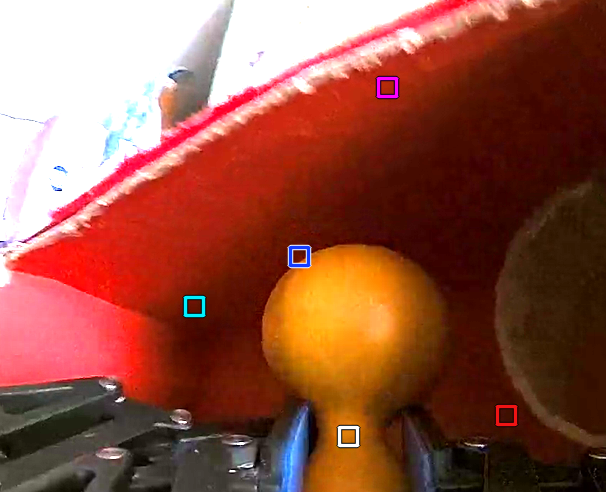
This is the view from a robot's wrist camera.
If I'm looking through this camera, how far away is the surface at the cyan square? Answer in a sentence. The estimated depth of the surface at the cyan square from the camera is 27.4 centimeters.
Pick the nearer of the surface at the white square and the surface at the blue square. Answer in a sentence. Measured from the camera, the closer of the surface at the white square and the surface at the blue square is the surface at the white square.
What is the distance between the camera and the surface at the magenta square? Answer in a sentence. Relative to the camera, the surface at the magenta square sits at a depth of 13.1 centimeters.
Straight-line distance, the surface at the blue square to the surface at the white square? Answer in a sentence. The surface at the white square lies at a distance from the surface at the blue square of about 10.0 centimeters.
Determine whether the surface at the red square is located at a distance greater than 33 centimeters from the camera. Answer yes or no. no
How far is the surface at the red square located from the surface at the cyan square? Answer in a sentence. distance from the surface at the red square to the surface at the cyan square is roughly 15.4 centimeters
